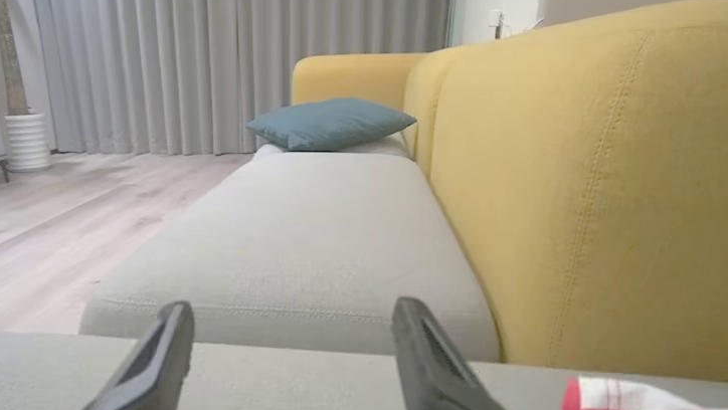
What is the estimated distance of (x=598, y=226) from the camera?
1.700ft

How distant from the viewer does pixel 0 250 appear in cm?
165.6

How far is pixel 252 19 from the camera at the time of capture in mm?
3607

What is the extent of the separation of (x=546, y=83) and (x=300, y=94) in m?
2.409

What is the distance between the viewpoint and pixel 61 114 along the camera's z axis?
3741 mm

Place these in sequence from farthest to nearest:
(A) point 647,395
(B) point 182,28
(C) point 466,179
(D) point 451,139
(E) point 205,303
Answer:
(B) point 182,28 → (D) point 451,139 → (C) point 466,179 → (E) point 205,303 → (A) point 647,395

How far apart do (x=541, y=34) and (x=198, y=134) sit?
3329 mm

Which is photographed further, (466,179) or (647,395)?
(466,179)

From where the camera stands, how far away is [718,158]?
1.597ft

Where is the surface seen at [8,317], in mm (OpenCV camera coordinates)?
(-954, 292, 1178)

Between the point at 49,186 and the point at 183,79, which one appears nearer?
the point at 49,186

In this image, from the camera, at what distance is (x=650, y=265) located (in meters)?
0.513

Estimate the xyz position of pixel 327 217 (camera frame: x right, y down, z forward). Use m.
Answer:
(-0.064, 0.022, 0.869)

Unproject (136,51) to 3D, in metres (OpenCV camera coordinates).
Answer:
(-1.681, -1.140, 3.631)

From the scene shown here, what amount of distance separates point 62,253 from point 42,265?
0.108 m

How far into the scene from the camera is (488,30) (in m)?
2.441

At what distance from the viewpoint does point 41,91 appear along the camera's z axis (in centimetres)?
355.5

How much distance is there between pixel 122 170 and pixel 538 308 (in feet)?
10.315

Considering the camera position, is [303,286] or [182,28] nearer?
[303,286]

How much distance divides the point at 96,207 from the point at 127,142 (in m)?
1.730

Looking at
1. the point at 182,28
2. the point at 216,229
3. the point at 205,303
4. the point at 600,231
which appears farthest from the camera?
the point at 182,28

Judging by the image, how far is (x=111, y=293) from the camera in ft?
2.020

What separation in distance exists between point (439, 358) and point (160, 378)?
50mm
